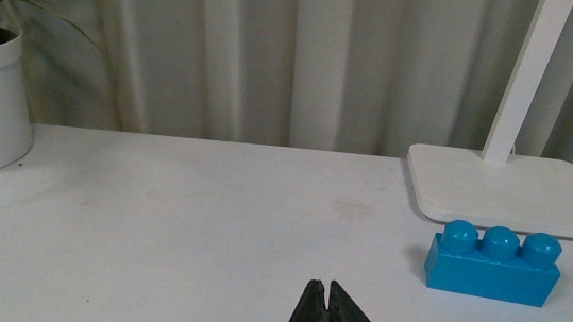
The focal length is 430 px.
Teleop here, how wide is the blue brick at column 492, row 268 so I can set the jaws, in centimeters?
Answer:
About 6 centimeters, judging by the image.
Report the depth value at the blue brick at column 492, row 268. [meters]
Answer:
It's 0.35 meters away.
